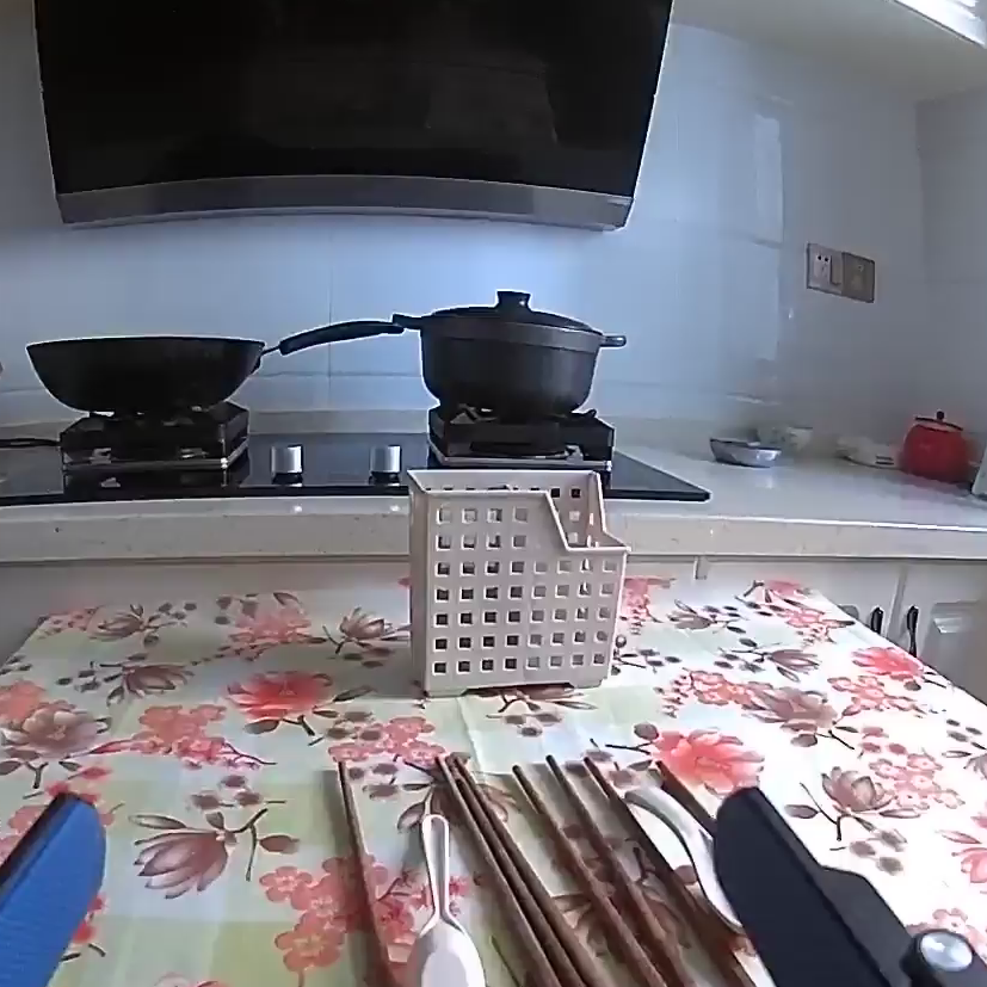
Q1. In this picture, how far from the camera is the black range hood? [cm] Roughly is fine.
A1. The black range hood sits about 76 cm away.

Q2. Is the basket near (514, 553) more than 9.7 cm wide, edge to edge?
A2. yes

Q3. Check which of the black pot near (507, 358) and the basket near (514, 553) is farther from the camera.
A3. The more distant is the black pot.

